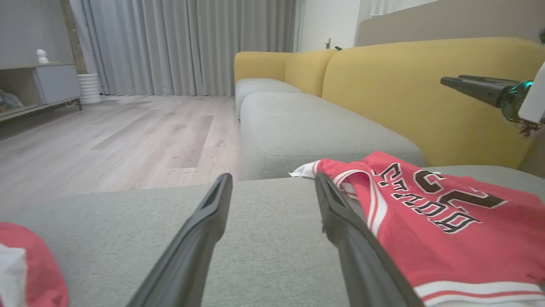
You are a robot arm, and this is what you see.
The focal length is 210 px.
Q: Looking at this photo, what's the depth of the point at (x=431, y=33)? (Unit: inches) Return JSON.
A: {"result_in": 38.5}
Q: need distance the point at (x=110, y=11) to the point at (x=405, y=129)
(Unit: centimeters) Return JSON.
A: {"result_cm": 377.4}
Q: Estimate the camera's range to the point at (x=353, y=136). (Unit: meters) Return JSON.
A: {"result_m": 0.650}
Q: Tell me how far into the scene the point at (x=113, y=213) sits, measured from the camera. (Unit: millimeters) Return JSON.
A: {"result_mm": 271}
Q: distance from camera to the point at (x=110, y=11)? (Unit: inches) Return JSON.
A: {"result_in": 104.4}
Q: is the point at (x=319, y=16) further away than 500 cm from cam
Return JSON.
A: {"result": false}
